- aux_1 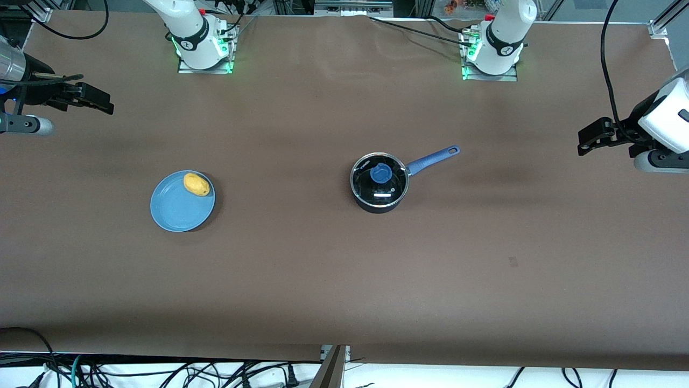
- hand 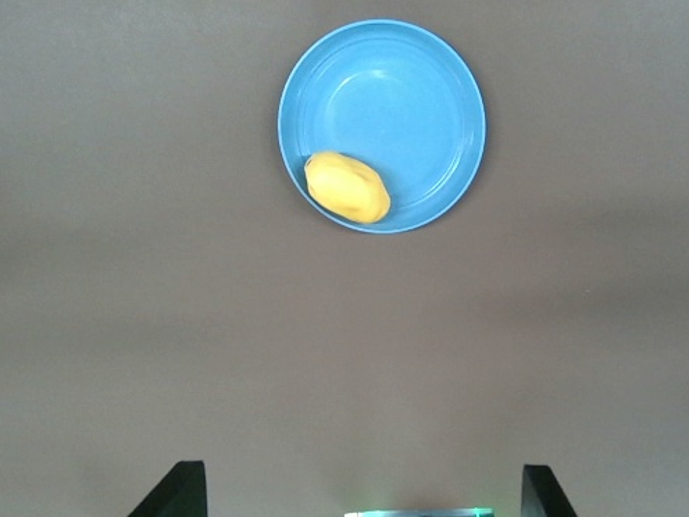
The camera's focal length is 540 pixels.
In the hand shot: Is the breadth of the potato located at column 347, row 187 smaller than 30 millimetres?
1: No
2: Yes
1
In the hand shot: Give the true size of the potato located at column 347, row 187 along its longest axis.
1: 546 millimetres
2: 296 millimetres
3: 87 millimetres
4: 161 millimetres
3
